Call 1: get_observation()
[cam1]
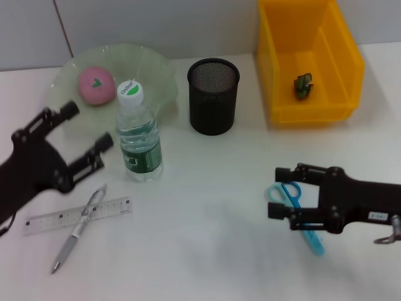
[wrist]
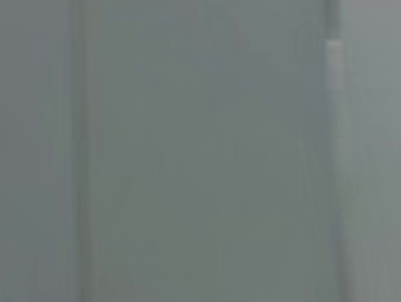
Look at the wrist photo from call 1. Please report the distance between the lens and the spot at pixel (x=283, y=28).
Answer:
about 0.923 metres
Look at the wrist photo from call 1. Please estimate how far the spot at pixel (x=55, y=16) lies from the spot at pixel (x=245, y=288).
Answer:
about 0.295 metres
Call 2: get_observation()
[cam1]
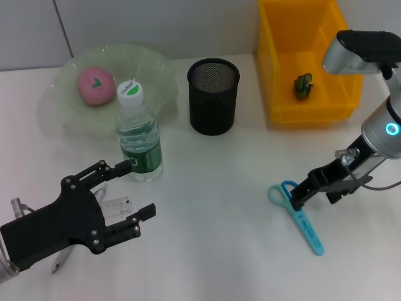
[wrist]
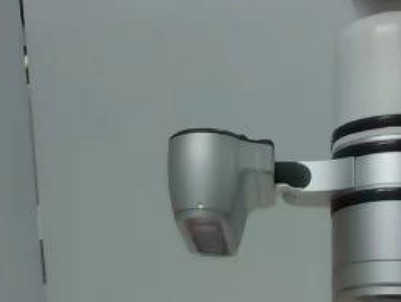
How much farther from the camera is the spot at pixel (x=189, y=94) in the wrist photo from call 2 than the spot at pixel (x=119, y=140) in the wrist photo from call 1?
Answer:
0.203 metres
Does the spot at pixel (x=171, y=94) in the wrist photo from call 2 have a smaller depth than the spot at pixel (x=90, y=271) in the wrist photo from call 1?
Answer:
no
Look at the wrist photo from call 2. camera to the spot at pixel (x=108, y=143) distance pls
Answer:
about 0.905 metres
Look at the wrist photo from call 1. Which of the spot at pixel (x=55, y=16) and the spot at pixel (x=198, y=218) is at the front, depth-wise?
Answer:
the spot at pixel (x=55, y=16)
